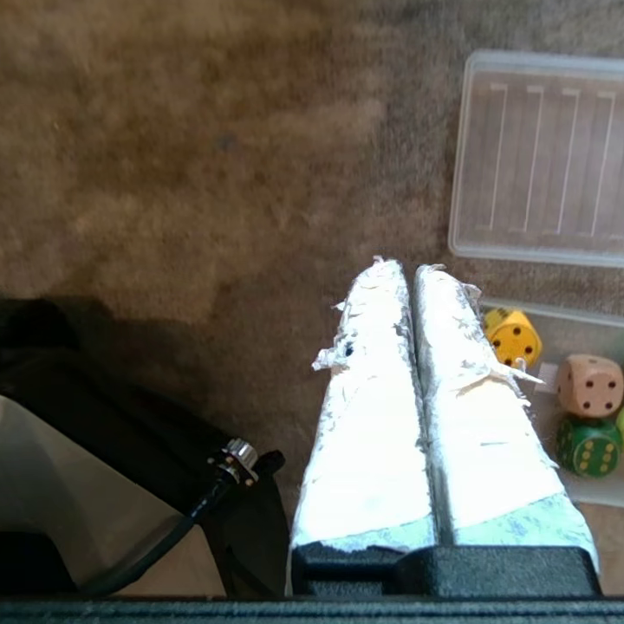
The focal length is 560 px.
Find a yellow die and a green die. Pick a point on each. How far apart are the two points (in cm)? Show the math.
Yellow die: pixel (513, 337), depth: about 51.4 cm
Green die: pixel (588, 446), depth: about 54.5 cm
Offset across the image: about 13.7 cm
Depth offset = 54.5 - 51.4 = 3.1 cm
Distance = sqrt(offset across the image^2 + depth offset^2) = sqrt(13.7^2 + 3.1^2) = 14.0 cm
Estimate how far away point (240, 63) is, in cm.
51.4
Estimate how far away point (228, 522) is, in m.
0.40
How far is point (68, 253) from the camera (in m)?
0.56
